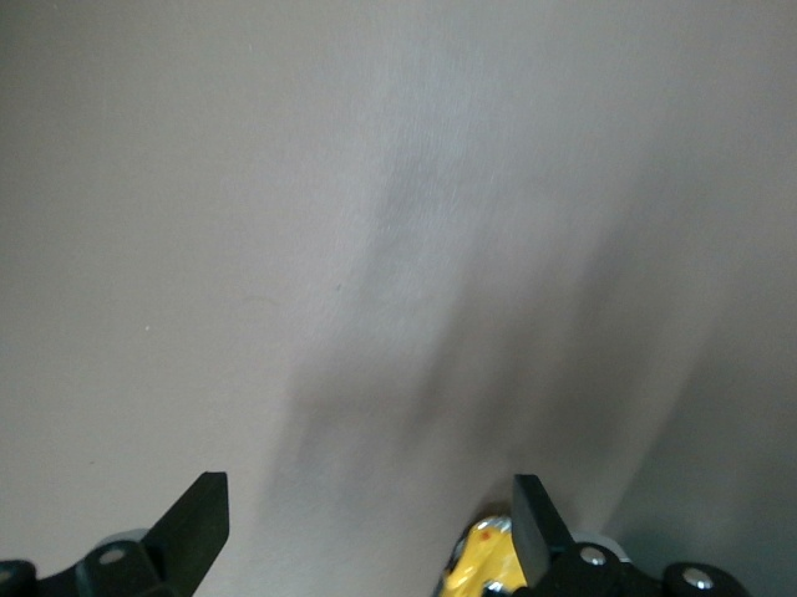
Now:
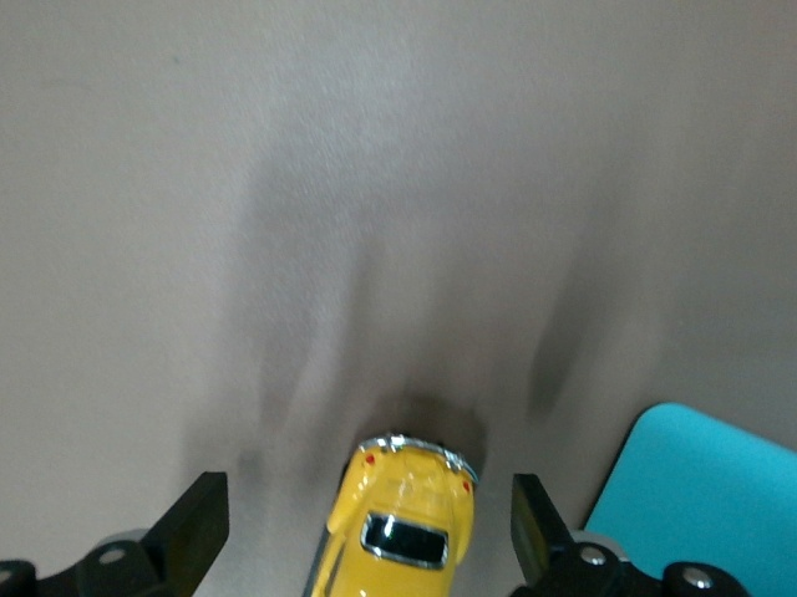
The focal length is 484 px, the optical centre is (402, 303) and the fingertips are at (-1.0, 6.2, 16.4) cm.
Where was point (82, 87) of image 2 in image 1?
[269, 301]
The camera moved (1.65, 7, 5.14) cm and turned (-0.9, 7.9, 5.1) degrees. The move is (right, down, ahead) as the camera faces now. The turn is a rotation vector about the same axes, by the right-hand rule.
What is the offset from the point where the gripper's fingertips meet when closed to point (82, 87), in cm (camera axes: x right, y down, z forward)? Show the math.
Match in image 1: (269, 301)
Lens distortion: small
Without the rotation = (269, 301) rotated by (0.9, -7.9, -5.1) degrees = (194, 309)
Parallax in y = 309 − 87 = 222 px
Pixels from centre = 309 − 303 = 6 px
Depth = (focal length × move down − pixels from centre × move ahead) ÷ parallax = (484 × 7 − 6 × 5.14) ÷ 222 = (3388 − 30.84) ÷ 222 = 3357.16 ÷ 222 = 15.1 cm
Right of the camera = (x − centre x) × depth ÷ focal length = (82 − 402) × 15.1 ÷ 484 = -10.0 cm
Down from the camera = (y − centre y) × depth ÷ focal length = (87 − 303) × 15.1 ÷ 484 = -6.7 cm
Offset = (right, down, depth) − fingertips = (-10.0, -6.7, 15.1) − (-1.0, 6.2, 16.4) = (-9.0, -12.9, -1.3) cm
Between the fingers? no
